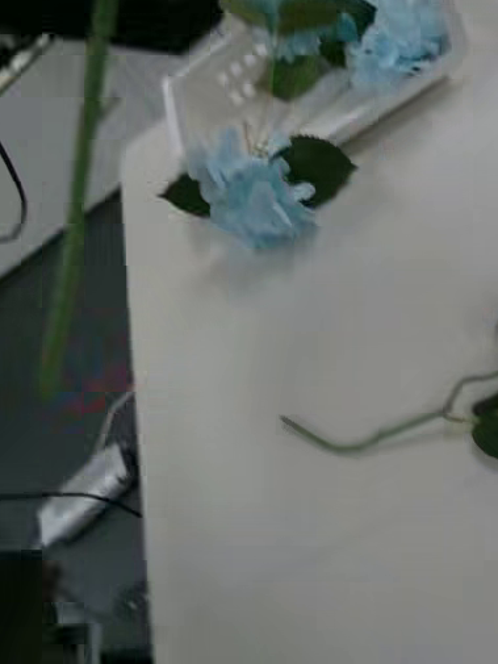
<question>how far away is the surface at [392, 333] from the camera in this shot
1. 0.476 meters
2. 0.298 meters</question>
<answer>1.</answer>
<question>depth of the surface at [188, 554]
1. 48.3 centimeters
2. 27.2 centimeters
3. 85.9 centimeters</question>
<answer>1.</answer>
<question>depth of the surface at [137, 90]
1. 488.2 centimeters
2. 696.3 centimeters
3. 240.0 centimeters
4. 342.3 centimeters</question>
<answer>3.</answer>
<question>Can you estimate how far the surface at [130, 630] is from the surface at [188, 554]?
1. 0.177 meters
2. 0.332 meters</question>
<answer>2.</answer>
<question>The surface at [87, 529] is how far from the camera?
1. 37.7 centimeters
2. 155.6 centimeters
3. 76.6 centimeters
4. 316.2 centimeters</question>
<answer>2.</answer>
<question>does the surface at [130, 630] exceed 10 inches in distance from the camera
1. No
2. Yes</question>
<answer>2.</answer>
